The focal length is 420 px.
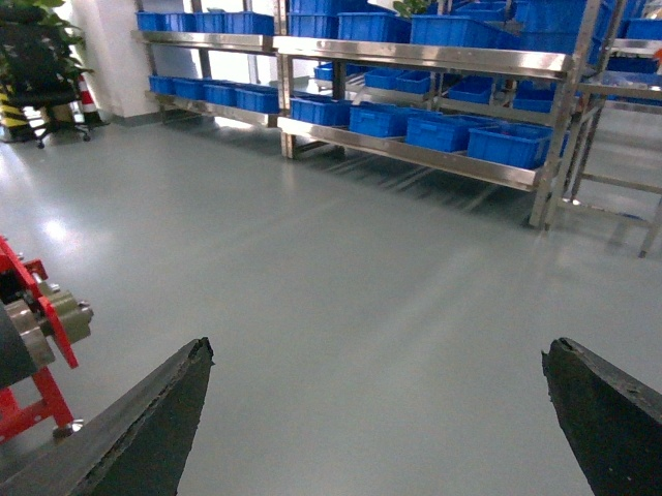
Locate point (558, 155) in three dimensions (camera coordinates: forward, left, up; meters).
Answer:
(2.129, -1.146, 0.526)

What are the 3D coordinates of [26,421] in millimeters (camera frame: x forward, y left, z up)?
(1136, 845, -449)

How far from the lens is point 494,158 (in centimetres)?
223.7

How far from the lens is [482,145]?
7.397ft

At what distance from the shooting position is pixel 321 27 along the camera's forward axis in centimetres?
264.7

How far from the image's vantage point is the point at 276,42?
2891 millimetres

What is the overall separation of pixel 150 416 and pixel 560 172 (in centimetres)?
248.7

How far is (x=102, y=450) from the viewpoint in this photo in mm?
64

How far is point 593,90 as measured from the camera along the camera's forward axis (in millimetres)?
1937

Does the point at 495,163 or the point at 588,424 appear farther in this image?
the point at 495,163

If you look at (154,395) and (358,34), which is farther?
(358,34)

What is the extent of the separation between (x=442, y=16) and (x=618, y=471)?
249.9 centimetres

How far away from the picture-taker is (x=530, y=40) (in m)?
2.302

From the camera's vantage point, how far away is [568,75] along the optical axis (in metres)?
1.936

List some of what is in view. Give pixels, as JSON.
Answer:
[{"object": "grey-green floor", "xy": [341, 280]}]

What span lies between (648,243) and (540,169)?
2.077ft

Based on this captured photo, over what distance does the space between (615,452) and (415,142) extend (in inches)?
102.27

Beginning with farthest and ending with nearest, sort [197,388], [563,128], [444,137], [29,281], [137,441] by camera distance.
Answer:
1. [444,137]
2. [563,128]
3. [29,281]
4. [197,388]
5. [137,441]
